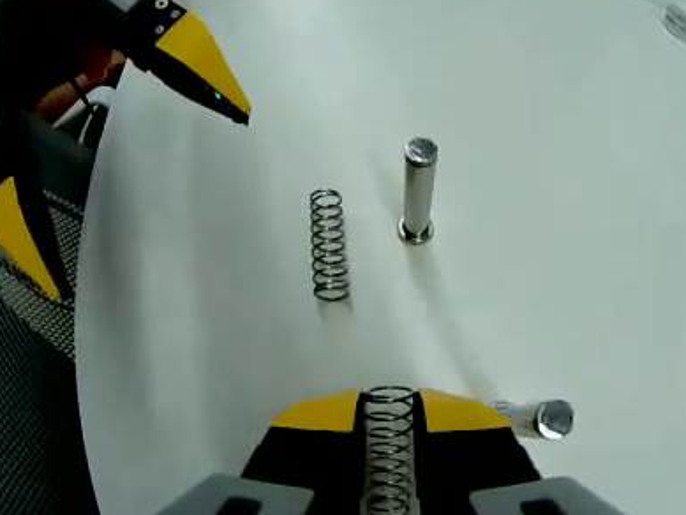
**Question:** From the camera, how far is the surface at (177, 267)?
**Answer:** Around 7.2 inches.

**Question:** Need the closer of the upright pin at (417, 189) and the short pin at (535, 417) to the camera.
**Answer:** The short pin.

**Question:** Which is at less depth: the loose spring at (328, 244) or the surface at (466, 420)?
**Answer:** The surface at (466, 420).

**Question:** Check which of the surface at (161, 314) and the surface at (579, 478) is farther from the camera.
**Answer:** The surface at (161, 314).

